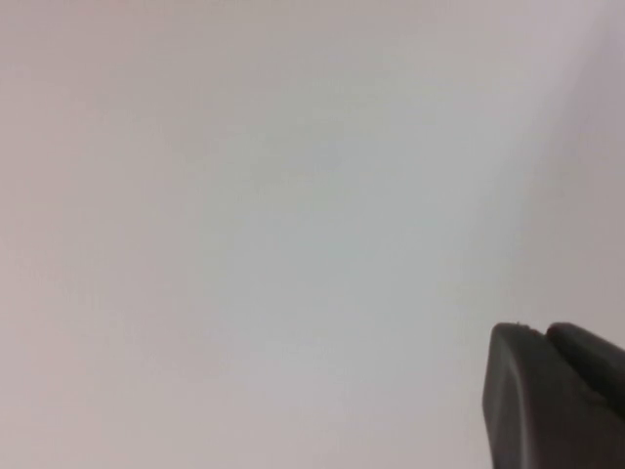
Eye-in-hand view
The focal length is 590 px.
The spot at pixel 58,179 has a depth from the camera of 41.5 cm.
The Euclidean distance from the spot at pixel 73,181 to the spot at pixel 61,271 measures 6.7 cm.
The spot at pixel 159,156 lies at a distance from the spot at pixel 58,179 of about 7.3 cm.
